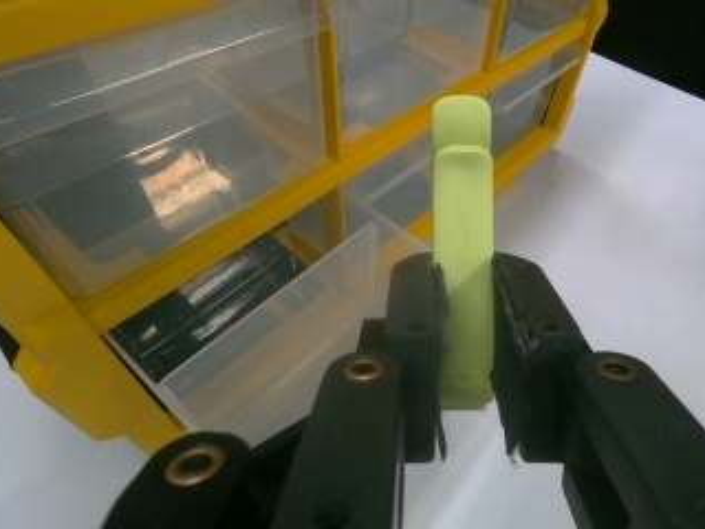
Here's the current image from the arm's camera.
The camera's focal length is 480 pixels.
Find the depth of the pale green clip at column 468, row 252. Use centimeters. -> 9.0 centimeters
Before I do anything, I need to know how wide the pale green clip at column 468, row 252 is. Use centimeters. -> 1.1 centimeters
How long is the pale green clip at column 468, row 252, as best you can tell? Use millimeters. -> 58 millimeters
